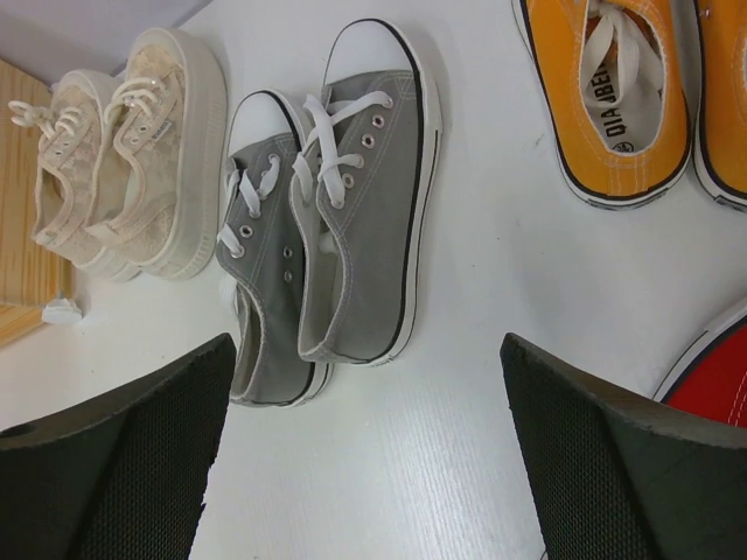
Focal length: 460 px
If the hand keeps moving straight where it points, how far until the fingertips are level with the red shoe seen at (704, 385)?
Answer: Approximately 1.8 centimetres.
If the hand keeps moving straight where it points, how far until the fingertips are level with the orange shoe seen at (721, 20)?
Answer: Approximately 14.1 centimetres.
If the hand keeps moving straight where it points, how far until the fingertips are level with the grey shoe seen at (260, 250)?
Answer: Approximately 13.3 centimetres.
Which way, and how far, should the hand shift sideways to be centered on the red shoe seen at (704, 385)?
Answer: 15.8 centimetres to the right.
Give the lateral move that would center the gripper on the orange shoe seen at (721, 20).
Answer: 16.2 centimetres to the right.
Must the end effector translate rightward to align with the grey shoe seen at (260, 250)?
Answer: No.
